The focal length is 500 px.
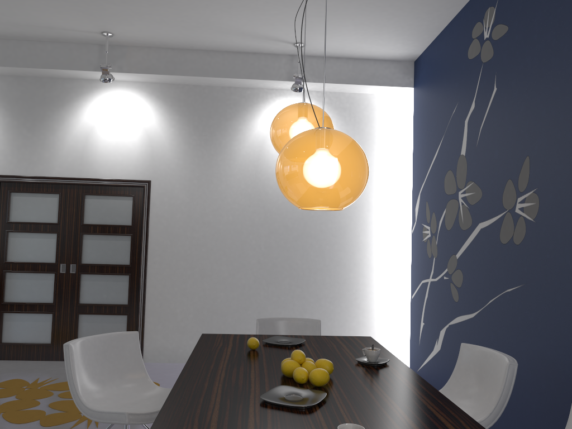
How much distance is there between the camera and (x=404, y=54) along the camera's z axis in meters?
5.45

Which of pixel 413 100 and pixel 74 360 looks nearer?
pixel 74 360

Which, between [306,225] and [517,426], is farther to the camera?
[306,225]

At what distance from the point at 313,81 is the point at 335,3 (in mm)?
1291

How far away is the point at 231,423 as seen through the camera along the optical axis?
1.66 m

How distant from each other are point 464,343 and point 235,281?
311 cm

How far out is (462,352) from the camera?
3071mm

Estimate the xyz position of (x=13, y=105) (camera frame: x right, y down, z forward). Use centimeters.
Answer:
(-310, -124, 563)

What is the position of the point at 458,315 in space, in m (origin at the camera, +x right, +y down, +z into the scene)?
(1.47, 0.86, 4.23)

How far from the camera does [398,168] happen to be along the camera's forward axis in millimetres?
5891

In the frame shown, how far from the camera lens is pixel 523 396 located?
3.20m

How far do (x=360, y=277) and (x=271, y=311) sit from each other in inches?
43.8

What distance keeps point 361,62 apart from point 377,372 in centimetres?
411

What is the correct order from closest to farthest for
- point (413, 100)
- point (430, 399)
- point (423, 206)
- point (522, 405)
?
point (430, 399)
point (522, 405)
point (423, 206)
point (413, 100)

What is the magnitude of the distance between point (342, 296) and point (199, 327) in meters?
1.68

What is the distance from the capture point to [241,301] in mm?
5679

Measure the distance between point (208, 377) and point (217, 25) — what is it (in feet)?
12.2

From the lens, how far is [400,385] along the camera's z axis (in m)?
2.18

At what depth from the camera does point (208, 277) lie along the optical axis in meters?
5.67

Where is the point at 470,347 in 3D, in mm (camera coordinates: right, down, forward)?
(1132, 817, 3038)

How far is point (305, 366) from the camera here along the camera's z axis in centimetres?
225

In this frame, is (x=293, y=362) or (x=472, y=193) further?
(x=472, y=193)

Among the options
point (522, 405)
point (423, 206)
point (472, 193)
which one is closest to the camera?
point (522, 405)
